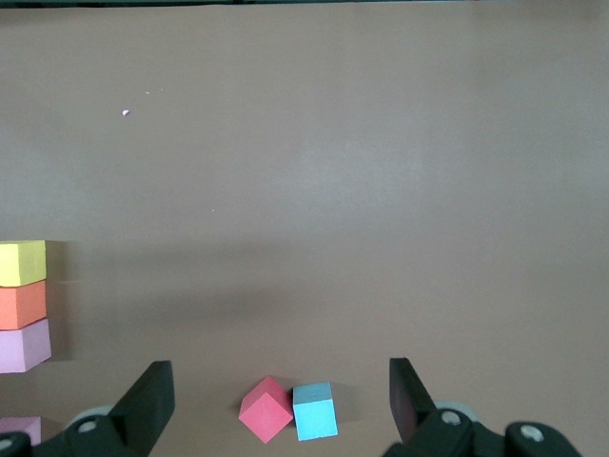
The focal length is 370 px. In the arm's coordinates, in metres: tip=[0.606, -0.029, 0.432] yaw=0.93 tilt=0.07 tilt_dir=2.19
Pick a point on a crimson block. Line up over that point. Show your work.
Crimson block: pixel (265, 409)
Where the gripper would land: (292, 253)
Error right in the picture ~ -0.042 m
Error up in the picture ~ -0.231 m
Picture right, in the arm's axes = (cos(yaw), sin(yaw)) = (cos(0.93), sin(0.93)) = (0.598, 0.802)
Picture up, in the arm's axes = (-sin(yaw), cos(yaw)) = (-0.802, 0.598)
Move = error right * picture right + error up * picture up = -0.042 * (0.598, 0.802) + (-0.231) * (-0.802, 0.598) = (0.160, -0.172) m
Target = tip + move = (0.606, -0.029) + (0.160, -0.172) = (0.766, -0.201) m
Length of the move = sqrt(0.160**2 + (-0.172)**2) = 0.235 m
Lined up before the move (within 0.02 m)? 0.235 >= 0.02, so no
